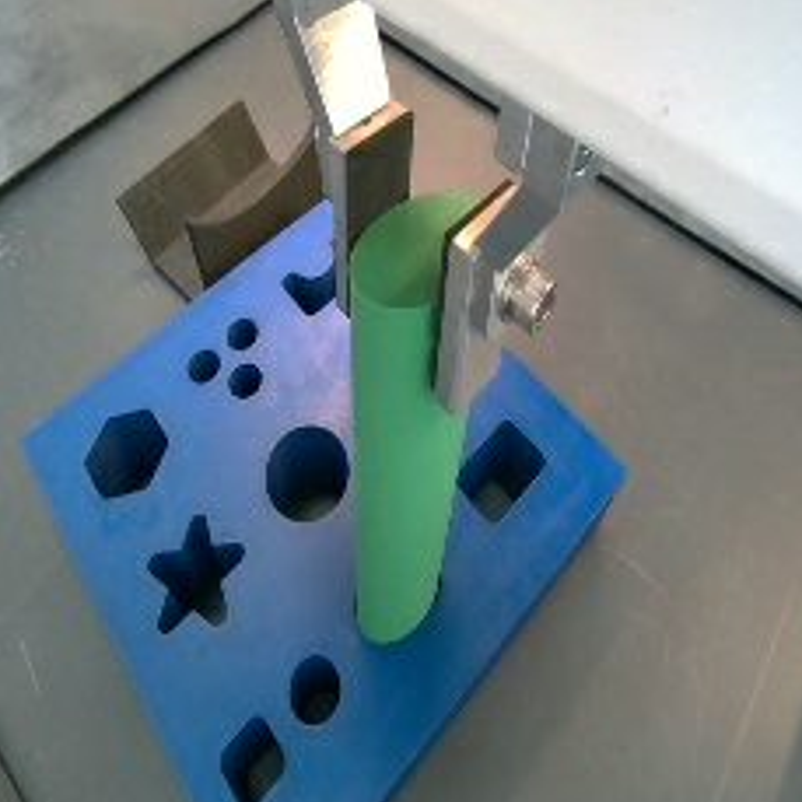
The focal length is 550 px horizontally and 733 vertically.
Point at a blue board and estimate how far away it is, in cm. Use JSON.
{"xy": [232, 702], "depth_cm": 23.6}
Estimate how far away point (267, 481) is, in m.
0.286
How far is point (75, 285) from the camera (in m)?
0.409
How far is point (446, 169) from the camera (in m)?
0.455
